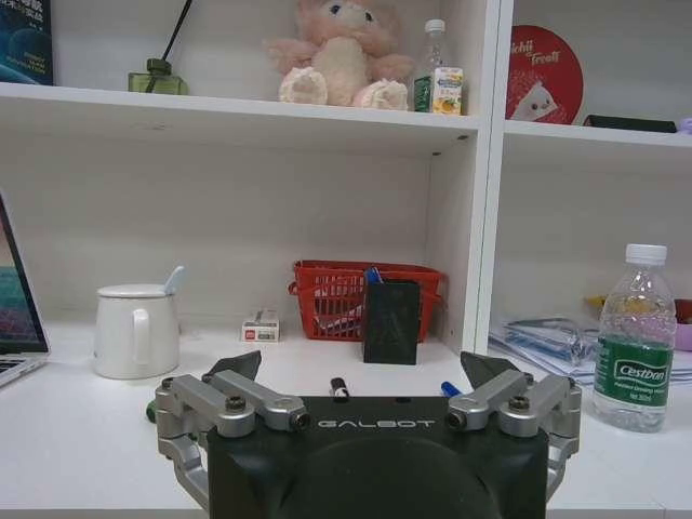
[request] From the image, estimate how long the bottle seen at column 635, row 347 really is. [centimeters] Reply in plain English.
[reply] The real-world length of the bottle seen at column 635, row 347 comes to approximately 17 centimeters.
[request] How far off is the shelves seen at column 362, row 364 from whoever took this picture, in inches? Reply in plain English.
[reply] Along the camera's viewing axis, the shelves seen at column 362, row 364 is 22 inches out.
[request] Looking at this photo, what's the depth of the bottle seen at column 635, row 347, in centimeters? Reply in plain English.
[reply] From the viewpoint of this photo, the bottle seen at column 635, row 347 is 38 centimeters away.
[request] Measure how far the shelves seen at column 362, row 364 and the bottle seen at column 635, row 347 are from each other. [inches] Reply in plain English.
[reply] The direct distance between the shelves seen at column 362, row 364 and the bottle seen at column 635, row 347 works out to 12 inches.
